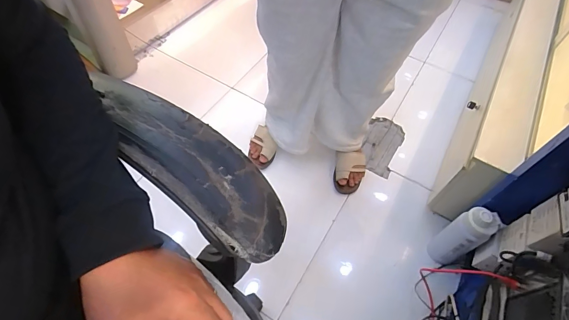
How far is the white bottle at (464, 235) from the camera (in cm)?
88.4
